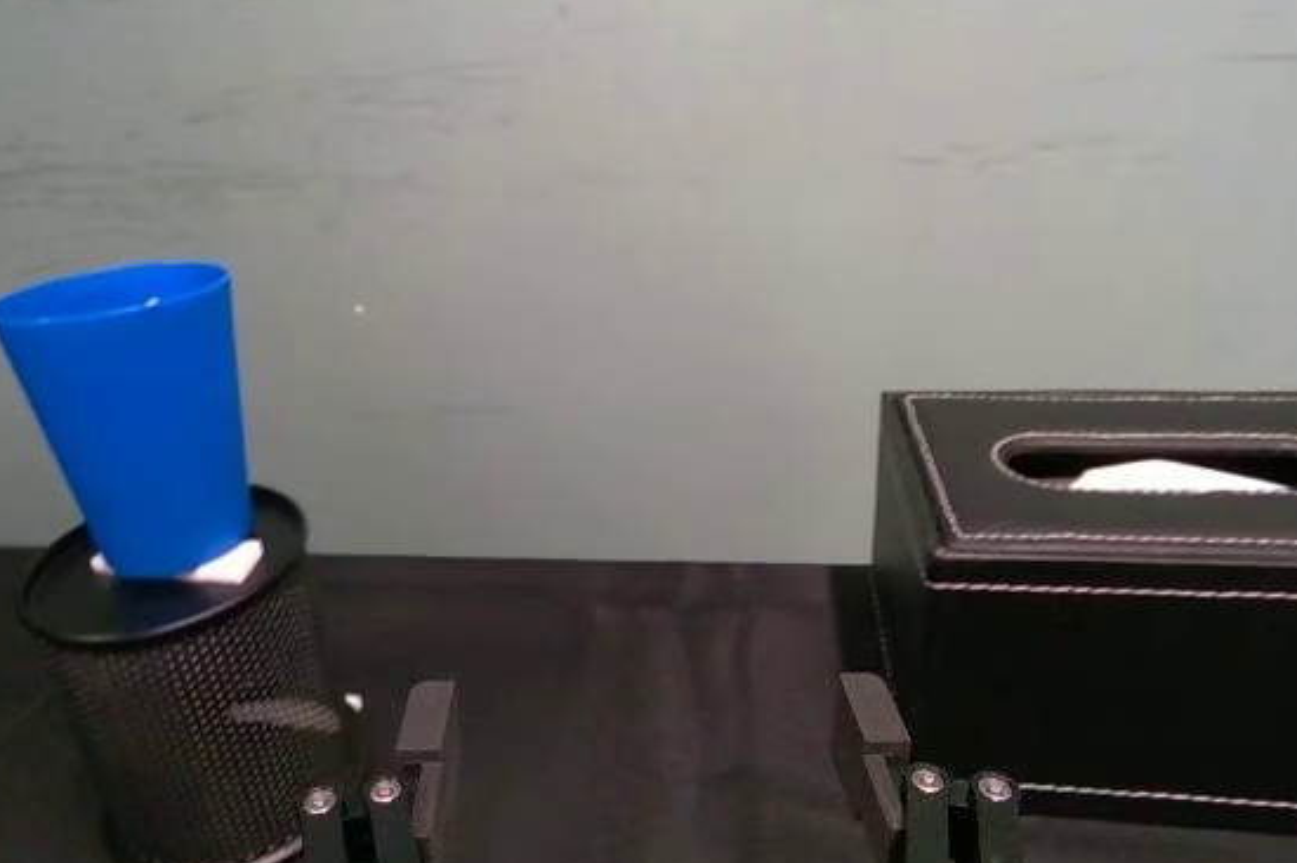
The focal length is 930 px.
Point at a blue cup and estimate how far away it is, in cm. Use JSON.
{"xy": [119, 352], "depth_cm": 23.2}
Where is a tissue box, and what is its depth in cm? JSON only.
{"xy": [1109, 647], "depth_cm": 26.7}
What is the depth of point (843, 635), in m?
0.38
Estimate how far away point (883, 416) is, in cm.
38.8
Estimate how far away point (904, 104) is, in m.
0.63
